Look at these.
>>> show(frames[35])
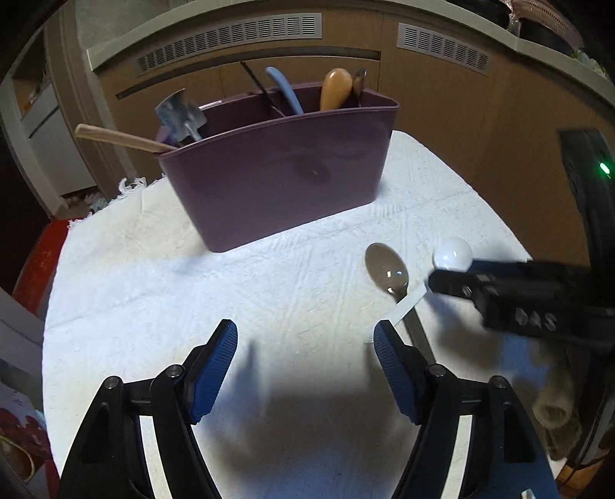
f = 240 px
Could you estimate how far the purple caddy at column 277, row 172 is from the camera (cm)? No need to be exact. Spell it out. sixteen centimetres
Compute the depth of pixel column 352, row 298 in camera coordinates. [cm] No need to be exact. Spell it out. seventeen centimetres
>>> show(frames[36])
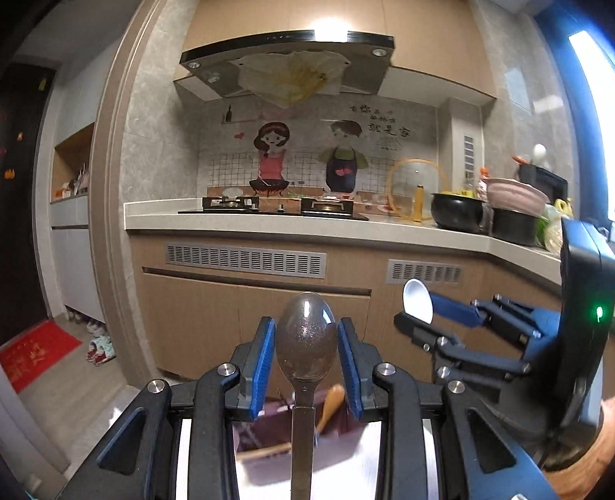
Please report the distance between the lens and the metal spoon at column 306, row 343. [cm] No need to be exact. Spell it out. eleven centimetres
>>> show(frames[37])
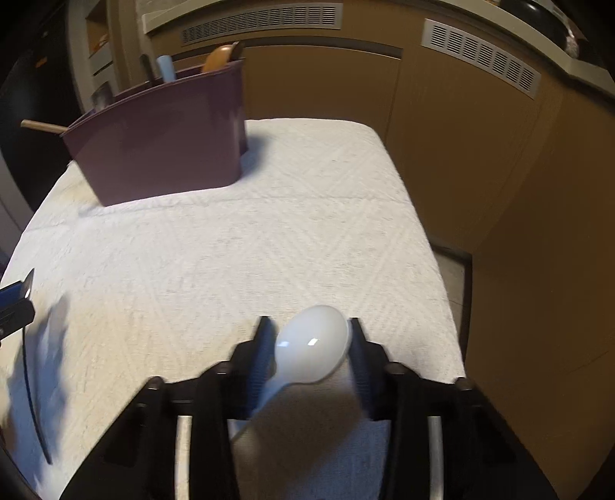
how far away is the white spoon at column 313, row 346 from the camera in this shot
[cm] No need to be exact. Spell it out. eleven centimetres
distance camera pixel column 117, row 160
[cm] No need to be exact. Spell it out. fifteen centimetres
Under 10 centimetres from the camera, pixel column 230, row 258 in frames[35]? no
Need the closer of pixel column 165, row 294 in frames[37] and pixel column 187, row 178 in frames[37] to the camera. pixel column 165, row 294 in frames[37]
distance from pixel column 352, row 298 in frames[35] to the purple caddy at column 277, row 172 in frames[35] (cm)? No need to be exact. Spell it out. eleven centimetres
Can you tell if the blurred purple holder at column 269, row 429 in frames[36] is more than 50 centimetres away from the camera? no
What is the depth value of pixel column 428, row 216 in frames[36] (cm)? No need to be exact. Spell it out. one hundred eleven centimetres
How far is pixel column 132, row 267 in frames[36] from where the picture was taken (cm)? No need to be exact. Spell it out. eighty-two centimetres
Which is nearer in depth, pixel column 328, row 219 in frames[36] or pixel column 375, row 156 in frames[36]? pixel column 328, row 219 in frames[36]
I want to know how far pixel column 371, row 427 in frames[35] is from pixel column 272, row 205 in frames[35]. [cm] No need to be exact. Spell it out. eighteen centimetres
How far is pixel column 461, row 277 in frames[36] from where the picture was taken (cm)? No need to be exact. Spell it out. sixty-nine centimetres
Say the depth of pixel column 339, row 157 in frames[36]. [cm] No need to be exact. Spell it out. one hundred twenty centimetres
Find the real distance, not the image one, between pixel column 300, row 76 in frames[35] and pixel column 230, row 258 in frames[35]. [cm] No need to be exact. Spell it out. fifty-eight centimetres
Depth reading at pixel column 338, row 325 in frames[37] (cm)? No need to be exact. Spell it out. twelve centimetres
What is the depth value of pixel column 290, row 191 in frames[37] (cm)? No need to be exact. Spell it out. nineteen centimetres
